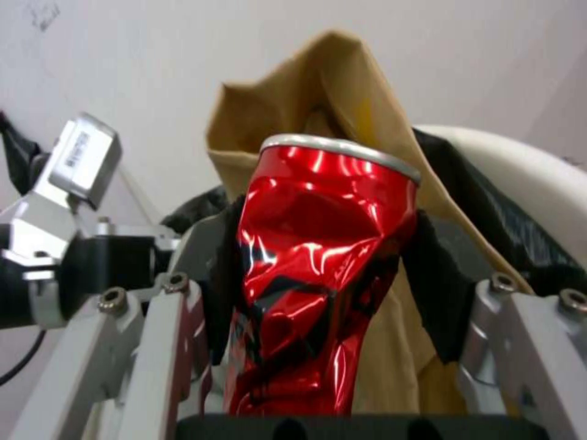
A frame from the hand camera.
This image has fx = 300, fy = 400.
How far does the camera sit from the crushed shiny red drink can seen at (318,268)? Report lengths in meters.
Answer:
0.096 meters
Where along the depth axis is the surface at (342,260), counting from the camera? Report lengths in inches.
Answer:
3.8 inches
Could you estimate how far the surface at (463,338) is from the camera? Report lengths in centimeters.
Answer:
9.5 centimeters
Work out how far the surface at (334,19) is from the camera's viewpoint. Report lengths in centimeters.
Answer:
47.1 centimeters
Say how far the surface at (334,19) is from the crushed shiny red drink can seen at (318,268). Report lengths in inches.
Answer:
17.9 inches
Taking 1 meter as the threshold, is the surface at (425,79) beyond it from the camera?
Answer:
no
